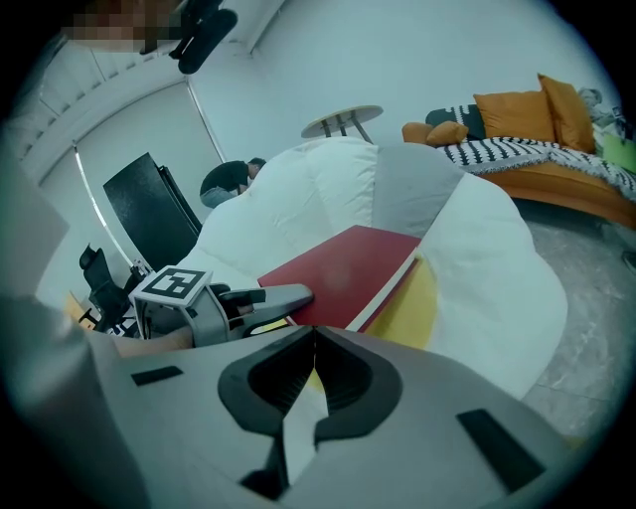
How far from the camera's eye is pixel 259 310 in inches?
5.49

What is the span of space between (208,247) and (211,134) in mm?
2107

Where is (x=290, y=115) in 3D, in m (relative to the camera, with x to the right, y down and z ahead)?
(-0.362, -1.907, 1.643)

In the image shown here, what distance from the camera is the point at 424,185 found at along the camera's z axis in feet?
1.04

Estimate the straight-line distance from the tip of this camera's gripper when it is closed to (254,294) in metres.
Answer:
0.07

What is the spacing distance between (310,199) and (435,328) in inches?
17.18

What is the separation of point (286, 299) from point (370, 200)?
383 mm

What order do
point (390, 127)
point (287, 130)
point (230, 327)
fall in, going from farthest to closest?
point (287, 130) > point (390, 127) > point (230, 327)

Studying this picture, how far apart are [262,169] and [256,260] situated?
13.56 inches

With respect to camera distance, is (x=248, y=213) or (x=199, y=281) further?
(x=248, y=213)

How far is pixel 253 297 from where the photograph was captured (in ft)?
0.49

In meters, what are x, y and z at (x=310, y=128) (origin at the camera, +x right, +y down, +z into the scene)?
(-0.039, -0.792, 0.797)

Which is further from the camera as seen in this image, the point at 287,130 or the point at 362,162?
the point at 287,130

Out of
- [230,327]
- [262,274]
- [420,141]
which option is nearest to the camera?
[230,327]

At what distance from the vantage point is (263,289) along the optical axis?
6.09 inches

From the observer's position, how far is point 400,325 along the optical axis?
0.713 ft

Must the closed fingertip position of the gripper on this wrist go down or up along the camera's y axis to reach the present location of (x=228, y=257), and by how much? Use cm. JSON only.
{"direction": "up", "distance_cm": 4.0}

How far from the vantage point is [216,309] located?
0.12 m

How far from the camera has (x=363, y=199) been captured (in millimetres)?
417

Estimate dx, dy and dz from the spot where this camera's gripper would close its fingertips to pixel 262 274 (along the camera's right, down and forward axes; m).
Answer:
(-0.141, 0.007, 0.292)

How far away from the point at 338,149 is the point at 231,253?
456 mm

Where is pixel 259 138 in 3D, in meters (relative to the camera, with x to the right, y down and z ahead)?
(-0.771, -1.553, 1.680)

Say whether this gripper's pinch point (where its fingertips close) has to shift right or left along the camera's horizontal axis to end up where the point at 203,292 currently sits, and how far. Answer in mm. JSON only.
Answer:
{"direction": "left", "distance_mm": 103}

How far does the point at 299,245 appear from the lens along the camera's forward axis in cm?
46.0

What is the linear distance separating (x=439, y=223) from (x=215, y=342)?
0.45 metres

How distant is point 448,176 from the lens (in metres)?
0.29

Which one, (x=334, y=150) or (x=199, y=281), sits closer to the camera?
(x=199, y=281)
